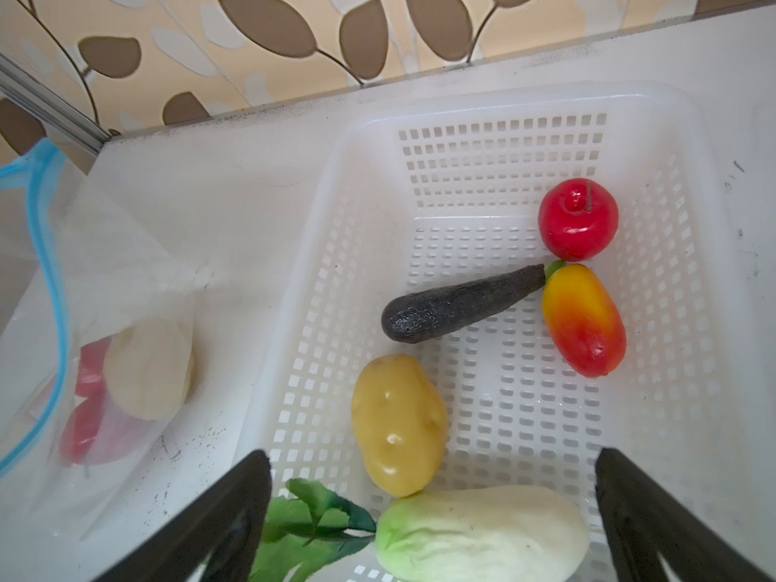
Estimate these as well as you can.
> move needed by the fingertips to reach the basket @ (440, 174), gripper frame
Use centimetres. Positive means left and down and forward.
-0.9, -3.5, +25.0
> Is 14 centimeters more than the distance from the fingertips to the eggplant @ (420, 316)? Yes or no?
no
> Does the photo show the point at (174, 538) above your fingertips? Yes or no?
no
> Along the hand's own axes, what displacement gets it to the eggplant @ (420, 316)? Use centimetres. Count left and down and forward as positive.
+0.8, +5.3, +16.2
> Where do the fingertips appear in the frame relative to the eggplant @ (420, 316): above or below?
below
